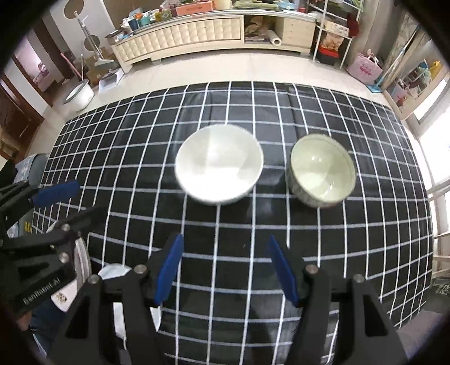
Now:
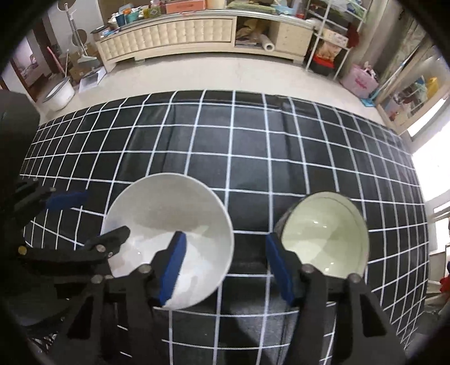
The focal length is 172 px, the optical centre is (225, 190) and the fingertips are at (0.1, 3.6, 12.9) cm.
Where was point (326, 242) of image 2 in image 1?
[326, 175]
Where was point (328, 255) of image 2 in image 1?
[328, 183]
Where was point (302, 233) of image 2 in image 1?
[308, 168]
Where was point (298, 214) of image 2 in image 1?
[303, 154]
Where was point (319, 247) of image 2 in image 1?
[322, 178]
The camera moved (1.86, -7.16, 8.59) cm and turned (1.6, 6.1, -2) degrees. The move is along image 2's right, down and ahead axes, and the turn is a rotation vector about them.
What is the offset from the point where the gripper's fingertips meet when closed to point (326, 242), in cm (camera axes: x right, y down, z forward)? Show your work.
Match in image 1: (326, 175)
Lens distortion: too large to triangulate
Estimated depth ≈ 17.1 cm
Right of the camera ≈ 11.9 cm
Down from the camera ≈ 6.2 cm
Offset = (right, down, depth) - fingertips = (11.9, 6.2, 17.1) - (0.1, 3.6, 12.9) = (11.8, 2.6, 4.2) cm
Is that point where the fingertips would close? no
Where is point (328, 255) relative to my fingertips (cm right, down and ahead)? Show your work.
Match in image 1: (328, 183)
Lens distortion: too large to triangulate
Estimated depth ≈ 16.3 cm
Right of the camera ≈ 12.0 cm
Down from the camera ≈ 7.6 cm
Offset = (right, down, depth) - fingertips = (12.0, 7.6, 16.3) - (0.1, 3.6, 12.9) = (11.9, 4.0, 3.4) cm
Is that point where the fingertips would close? no
